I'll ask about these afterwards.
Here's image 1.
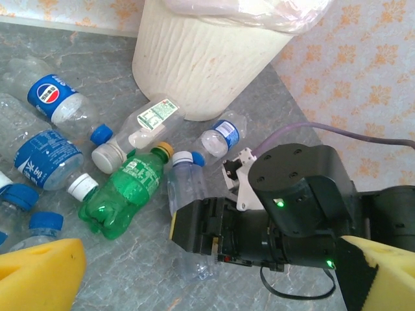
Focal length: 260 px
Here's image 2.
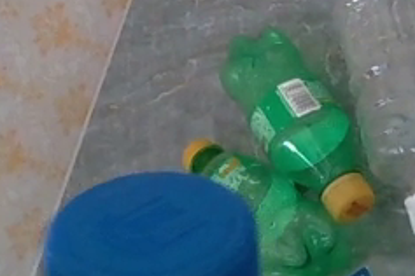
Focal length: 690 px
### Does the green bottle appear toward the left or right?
right

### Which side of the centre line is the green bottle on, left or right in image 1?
left

